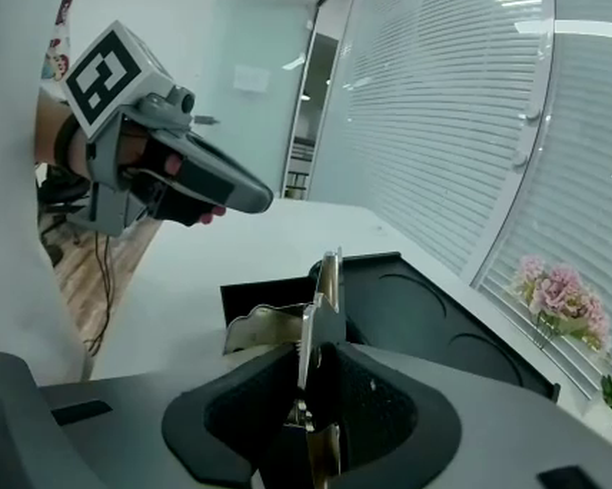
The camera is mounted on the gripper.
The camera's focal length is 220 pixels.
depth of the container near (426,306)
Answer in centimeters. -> 20.2 cm
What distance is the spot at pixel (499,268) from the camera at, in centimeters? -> 34.4 cm
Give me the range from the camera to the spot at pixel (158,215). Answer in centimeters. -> 19.5 cm
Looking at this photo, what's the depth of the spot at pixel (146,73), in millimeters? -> 95 mm
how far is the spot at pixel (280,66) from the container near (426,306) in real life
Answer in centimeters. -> 227.7 cm
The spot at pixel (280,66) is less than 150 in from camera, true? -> Yes
